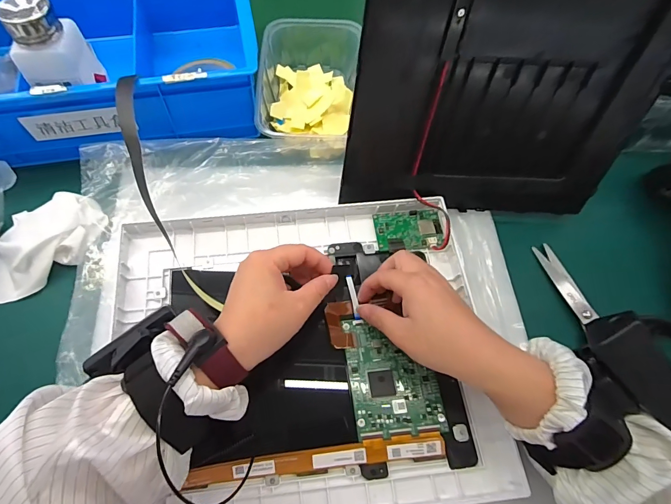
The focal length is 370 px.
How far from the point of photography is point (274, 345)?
241mm

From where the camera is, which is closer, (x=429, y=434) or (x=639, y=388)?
(x=639, y=388)

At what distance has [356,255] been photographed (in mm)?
347

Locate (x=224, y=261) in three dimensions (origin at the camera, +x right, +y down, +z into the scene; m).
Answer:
(-0.103, 0.010, 0.333)

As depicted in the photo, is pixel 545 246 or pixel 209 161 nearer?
pixel 209 161

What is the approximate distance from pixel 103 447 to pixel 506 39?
0.370 meters

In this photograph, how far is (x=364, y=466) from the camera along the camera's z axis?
27.0 centimetres

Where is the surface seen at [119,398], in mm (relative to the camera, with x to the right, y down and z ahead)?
(-131, 89, 208)

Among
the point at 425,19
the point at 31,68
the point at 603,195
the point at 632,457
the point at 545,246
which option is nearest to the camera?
the point at 632,457

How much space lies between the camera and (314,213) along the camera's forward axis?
14.12 inches

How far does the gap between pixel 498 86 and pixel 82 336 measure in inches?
15.64

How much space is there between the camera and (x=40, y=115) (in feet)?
1.092

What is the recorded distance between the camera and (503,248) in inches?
14.91

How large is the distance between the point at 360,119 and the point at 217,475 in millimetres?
298

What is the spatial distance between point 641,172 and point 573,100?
19.0cm

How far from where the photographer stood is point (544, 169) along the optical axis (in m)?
0.363

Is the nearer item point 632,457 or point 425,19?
point 632,457

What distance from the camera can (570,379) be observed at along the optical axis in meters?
0.236

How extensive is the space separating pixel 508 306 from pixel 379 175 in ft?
0.548

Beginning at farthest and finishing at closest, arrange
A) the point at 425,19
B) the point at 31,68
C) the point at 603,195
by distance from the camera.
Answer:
the point at 603,195
the point at 31,68
the point at 425,19

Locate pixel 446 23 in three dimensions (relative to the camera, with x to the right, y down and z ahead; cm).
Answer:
(7.5, -15.7, 27.6)

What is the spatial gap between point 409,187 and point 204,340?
23.6 cm

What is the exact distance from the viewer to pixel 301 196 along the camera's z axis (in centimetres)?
38.0
